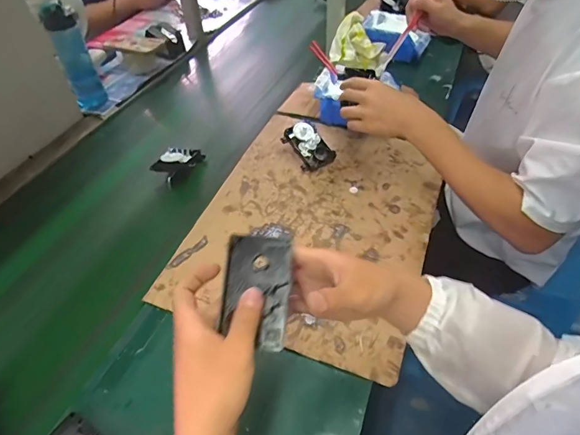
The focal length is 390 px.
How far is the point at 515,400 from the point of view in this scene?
1.184 feet

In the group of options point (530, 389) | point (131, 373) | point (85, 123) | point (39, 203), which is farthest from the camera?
point (85, 123)

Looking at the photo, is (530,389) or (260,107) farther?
(260,107)

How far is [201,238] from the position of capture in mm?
659

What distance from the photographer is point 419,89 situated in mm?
1143

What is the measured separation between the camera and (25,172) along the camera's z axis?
0.833 m

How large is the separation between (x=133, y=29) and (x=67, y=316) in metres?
1.154

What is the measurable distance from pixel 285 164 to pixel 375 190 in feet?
0.614

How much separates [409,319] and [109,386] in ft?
1.260

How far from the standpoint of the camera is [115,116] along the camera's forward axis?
1.028 meters

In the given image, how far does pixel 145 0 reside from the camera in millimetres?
1486

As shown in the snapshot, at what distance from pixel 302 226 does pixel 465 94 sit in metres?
1.334

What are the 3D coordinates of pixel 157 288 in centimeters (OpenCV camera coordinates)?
(-20.1, 10.7, 59.2)

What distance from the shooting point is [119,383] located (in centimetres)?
50.1

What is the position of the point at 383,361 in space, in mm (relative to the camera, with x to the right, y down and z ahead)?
(124, 189, 507)

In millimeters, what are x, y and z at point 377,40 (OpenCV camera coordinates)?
(242, -488, 1068)

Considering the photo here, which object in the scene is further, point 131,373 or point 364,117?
point 364,117

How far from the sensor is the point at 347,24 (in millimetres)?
1016

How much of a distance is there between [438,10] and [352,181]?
414 mm

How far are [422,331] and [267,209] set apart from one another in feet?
1.203

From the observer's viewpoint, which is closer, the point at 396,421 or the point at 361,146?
the point at 361,146

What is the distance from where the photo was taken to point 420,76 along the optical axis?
1101 mm

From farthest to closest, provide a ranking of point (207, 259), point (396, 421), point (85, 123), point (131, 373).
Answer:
point (396, 421), point (85, 123), point (207, 259), point (131, 373)
